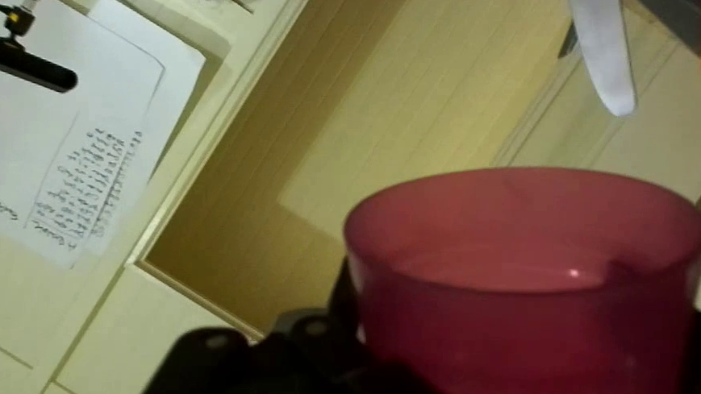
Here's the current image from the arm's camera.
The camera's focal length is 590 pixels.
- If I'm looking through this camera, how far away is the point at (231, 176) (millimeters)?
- Around 2860mm
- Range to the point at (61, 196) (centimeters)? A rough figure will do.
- Around 203cm
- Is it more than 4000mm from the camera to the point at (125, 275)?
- No
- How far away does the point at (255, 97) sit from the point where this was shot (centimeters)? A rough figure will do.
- Around 284cm
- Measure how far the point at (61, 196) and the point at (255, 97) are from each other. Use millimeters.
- Around 1068mm
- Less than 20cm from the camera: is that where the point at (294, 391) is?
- Yes
